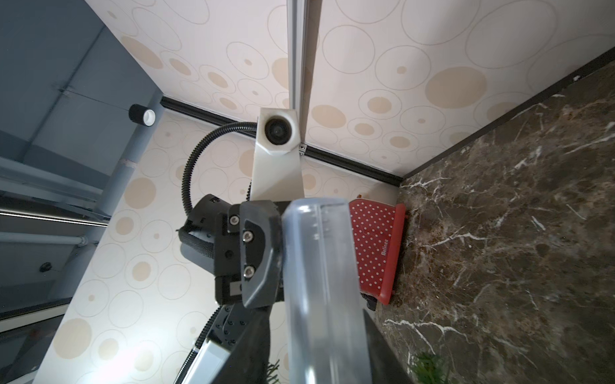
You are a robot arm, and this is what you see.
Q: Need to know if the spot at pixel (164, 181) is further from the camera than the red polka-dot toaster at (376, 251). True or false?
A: True.
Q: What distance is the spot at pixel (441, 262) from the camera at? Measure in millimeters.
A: Looks like 470 millimeters.
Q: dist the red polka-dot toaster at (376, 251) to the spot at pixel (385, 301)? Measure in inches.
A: I'd say 5.0 inches.
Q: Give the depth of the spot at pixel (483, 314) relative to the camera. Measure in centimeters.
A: About 34.1 centimeters.
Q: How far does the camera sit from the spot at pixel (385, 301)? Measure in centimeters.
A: 60.7 centimeters from the camera.
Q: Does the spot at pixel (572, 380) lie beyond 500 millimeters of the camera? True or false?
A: False.
